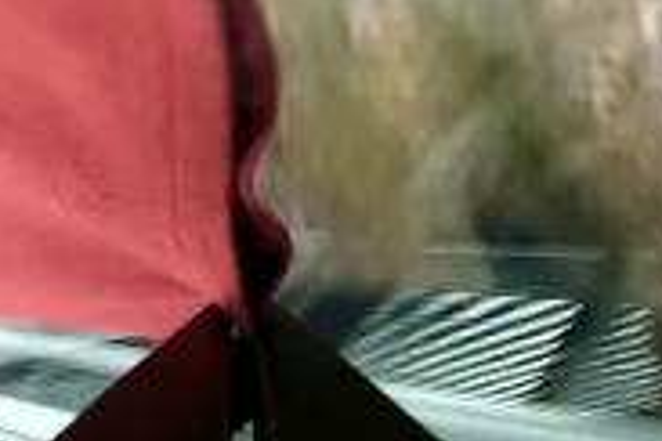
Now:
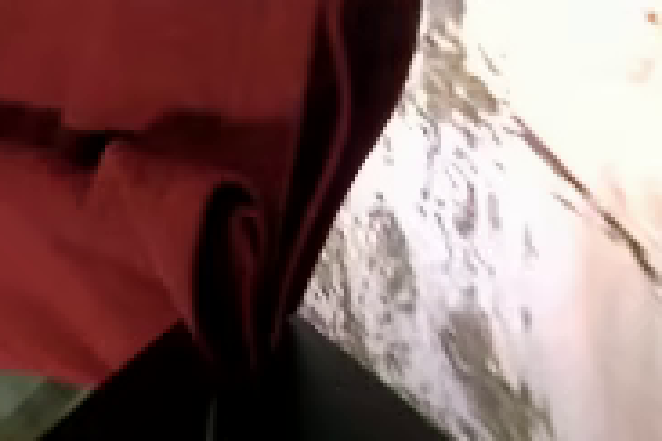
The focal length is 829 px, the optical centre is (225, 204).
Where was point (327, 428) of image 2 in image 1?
on the gripper
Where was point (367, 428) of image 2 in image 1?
on the gripper
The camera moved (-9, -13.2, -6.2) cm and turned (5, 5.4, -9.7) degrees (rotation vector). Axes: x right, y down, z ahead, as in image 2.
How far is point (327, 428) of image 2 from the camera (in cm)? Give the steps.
Match in image 1: it moves with the camera, so can't triangulate
Estimated depth ≈ 13.4 cm
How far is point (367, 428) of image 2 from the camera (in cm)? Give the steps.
Match in image 1: it moves with the camera, so can't triangulate
Estimated depth ≈ 13.2 cm
